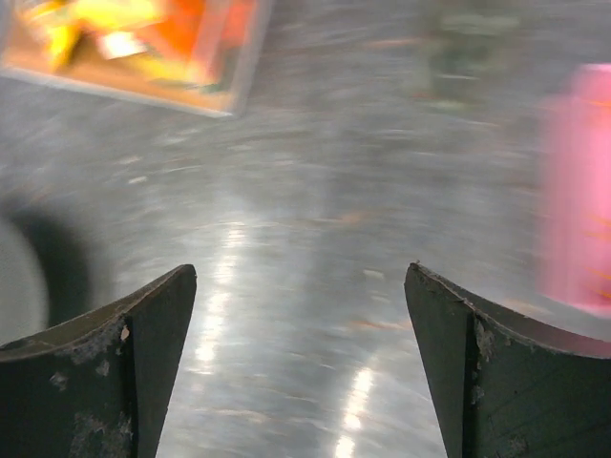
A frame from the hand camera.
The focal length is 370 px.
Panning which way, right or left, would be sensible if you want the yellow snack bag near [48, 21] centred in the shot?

left

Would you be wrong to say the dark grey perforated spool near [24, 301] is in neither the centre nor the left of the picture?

yes

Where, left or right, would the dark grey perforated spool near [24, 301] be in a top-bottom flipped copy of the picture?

left

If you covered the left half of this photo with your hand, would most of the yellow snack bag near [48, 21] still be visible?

no

